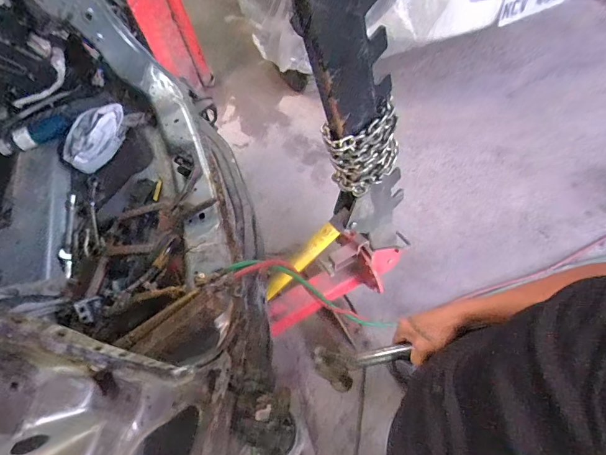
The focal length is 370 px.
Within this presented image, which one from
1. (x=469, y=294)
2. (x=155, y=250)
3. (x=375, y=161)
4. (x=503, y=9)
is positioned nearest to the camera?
(x=155, y=250)

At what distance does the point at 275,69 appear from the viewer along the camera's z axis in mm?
2442

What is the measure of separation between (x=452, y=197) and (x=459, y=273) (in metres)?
0.42

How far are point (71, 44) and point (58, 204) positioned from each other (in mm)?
541

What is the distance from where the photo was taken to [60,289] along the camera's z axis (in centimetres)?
87.7

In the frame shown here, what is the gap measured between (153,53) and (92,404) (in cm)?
224.0

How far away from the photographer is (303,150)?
2.03 m

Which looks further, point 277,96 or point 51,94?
point 277,96

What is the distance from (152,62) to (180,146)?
418mm

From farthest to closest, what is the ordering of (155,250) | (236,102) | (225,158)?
1. (236,102)
2. (225,158)
3. (155,250)

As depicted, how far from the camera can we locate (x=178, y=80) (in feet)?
4.09

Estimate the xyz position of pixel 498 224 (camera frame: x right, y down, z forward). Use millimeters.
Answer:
(897, -13, 1703)

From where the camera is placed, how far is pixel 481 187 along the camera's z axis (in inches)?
71.94

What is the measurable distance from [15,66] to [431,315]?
1422mm

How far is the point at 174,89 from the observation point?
3.881ft

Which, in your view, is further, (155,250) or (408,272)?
(408,272)

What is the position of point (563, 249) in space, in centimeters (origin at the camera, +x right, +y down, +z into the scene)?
(112.1, 9.5, 160.0)

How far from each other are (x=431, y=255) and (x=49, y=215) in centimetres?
141.4

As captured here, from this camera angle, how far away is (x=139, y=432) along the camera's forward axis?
0.49m

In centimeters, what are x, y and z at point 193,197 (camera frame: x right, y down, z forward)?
(-27.0, -7.4, 91.6)

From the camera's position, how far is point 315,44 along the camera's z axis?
723 mm

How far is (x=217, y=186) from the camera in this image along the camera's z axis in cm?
90.6

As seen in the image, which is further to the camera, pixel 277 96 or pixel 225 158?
pixel 277 96
